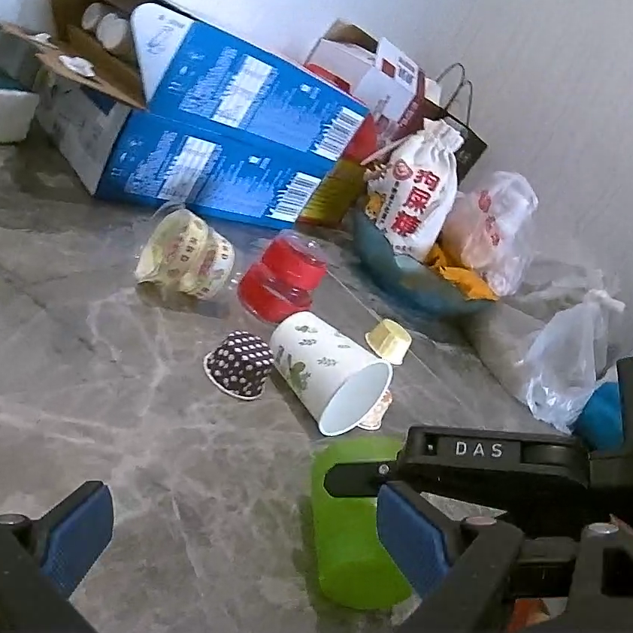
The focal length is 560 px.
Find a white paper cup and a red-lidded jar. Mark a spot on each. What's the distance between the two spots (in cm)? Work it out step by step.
White paper cup: pixel (333, 374), depth ≈ 39.1 cm
Red-lidded jar: pixel (295, 259), depth ≈ 48.9 cm
Offset in the image plane ≈ 10.1 cm
Depth offset = 48.9 - 39.1 = 9.8 cm
Distance = sqrt(offset in the image plane^2 + depth offset^2) = sqrt(10.1^2 + 9.8^2) = 14.1 cm
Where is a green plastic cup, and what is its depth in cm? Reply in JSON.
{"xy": [358, 574], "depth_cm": 26.4}
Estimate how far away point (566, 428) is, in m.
0.720
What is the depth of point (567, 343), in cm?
72.4
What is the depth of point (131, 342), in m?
0.389
